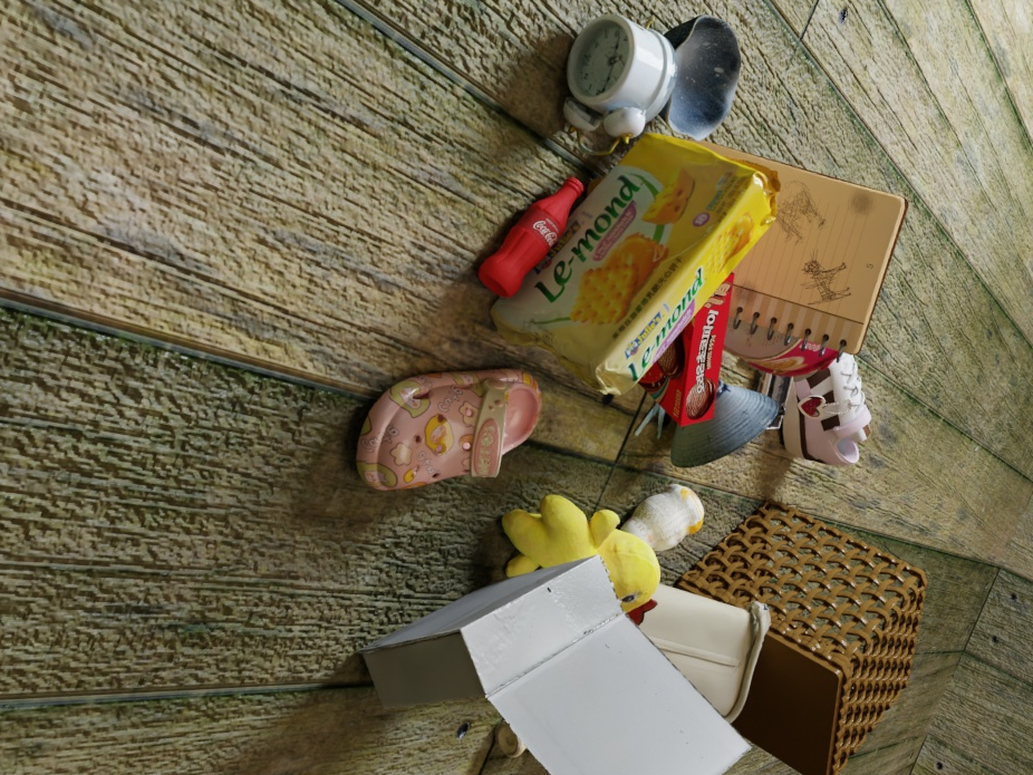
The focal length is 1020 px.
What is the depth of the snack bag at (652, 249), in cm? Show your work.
Opposite edges: (756, 167), (577, 375)
Actual size parallel to the image plane ≈ 23.1 cm
Size in the image = √((756 - 577)² + (375 - 167)²) = 274 px
Depth = focal length × actual size / size in the image = 1020 × 23.1 / 274 = 86.0 cm
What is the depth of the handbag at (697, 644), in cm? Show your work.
Opposite edges: (638, 627), (756, 664)
Actual size parallel to the image plane ≈ 14.6 cm
Size in the image = √((756 - 638)² + (664 - 627)²) = 124 px
Depth = focal length × actual size / size in the image = 1020 × 14.6 / 124 = 120.1 cm
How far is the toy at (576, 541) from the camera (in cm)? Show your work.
Opposite edges: (501, 522), (660, 580)
Actual size parallel to the image plane ≈ 17.1 cm
Size in the image = √((660 - 501)² + (580 - 522)²) = 169 px
Depth = focal length × actual size / size in the image = 1020 × 17.1 / 169 = 103.2 cm
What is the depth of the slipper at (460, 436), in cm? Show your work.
Opposite edges: (357, 439), (539, 414)
Actual size parallel to the image plane ≈ 15.2 cm
Size in the image = √((539 - 357)² + (439 - 414)²) = 184 px
Depth = focal length × actual size / size in the image = 1020 × 15.2 / 184 = 84.3 cm
